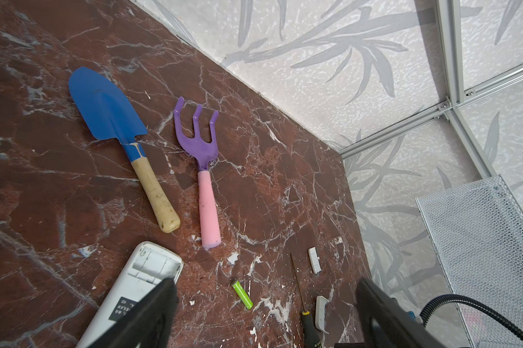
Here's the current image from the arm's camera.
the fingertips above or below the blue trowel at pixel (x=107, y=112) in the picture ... Below.
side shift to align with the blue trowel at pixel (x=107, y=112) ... 18.4 cm to the left.
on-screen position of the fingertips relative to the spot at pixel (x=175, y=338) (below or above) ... Above.
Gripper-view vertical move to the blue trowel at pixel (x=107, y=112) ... Up.
